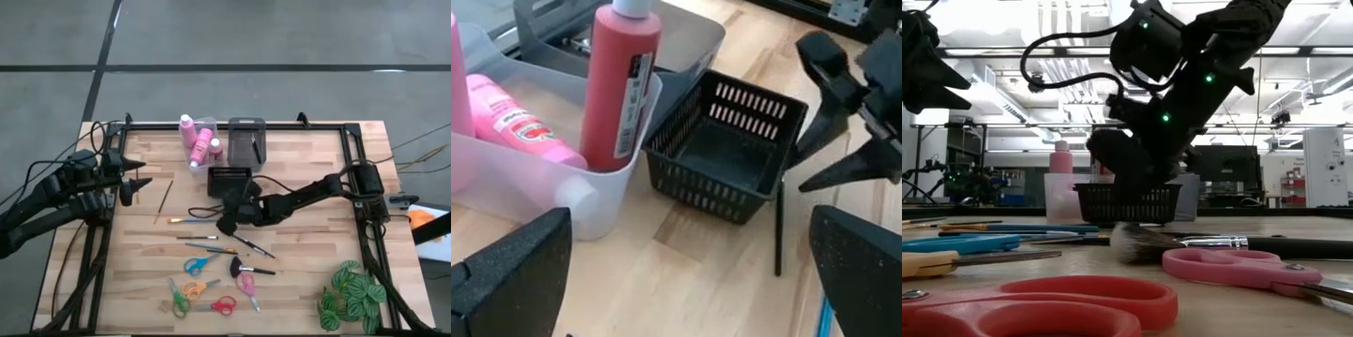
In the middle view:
How close are the fingertips to the black basket @ x=729, y=152, distance-wise? Reply in plain English.
The black basket @ x=729, y=152 is 0.336 m away.
